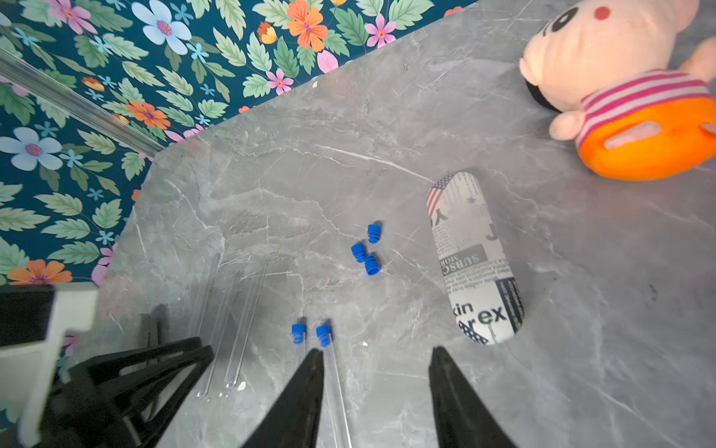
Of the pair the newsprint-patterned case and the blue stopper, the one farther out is the blue stopper.
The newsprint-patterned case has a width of two inches.
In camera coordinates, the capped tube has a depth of eleven inches.
